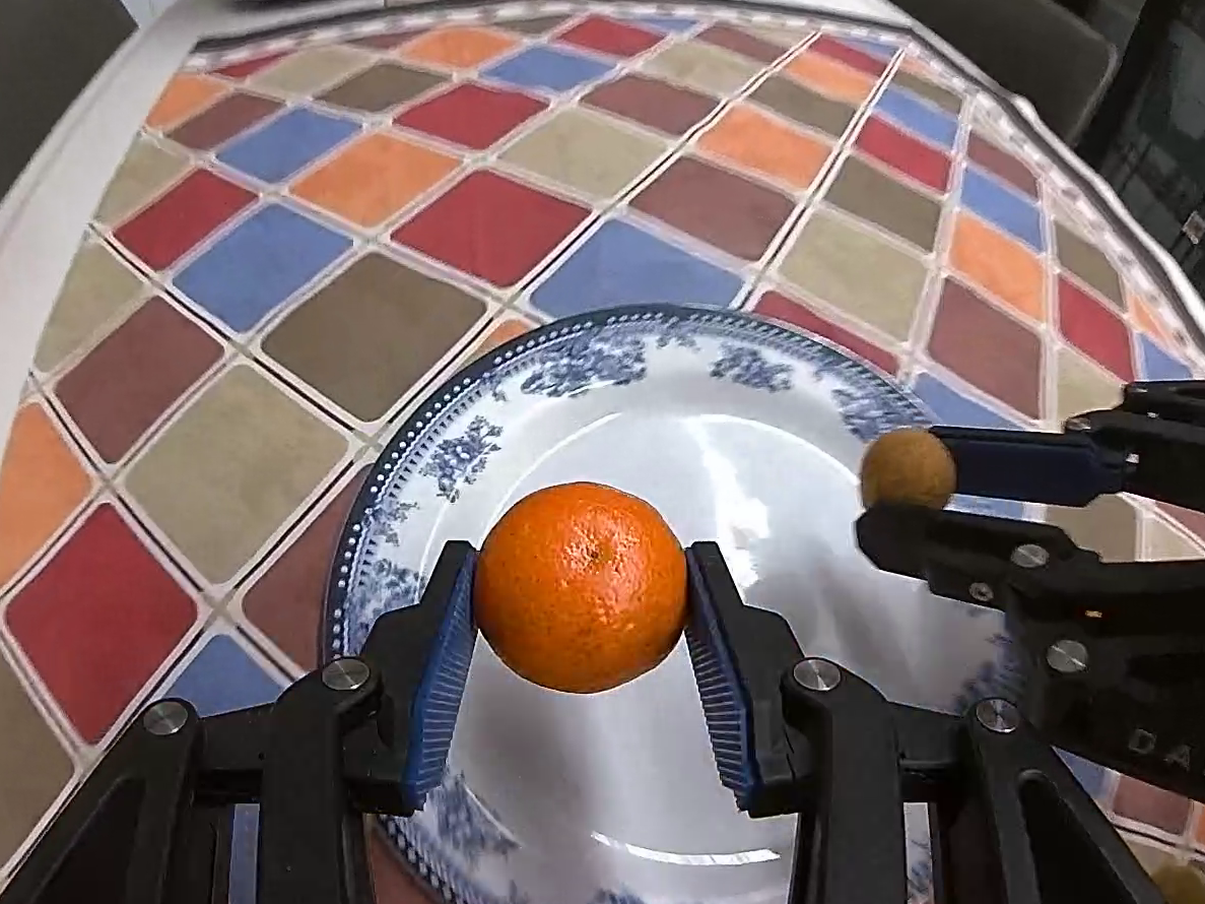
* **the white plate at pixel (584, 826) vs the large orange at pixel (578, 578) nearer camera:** The large orange
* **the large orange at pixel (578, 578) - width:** 3.7 centimeters
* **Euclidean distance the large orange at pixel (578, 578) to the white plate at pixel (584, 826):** 8.9 centimeters
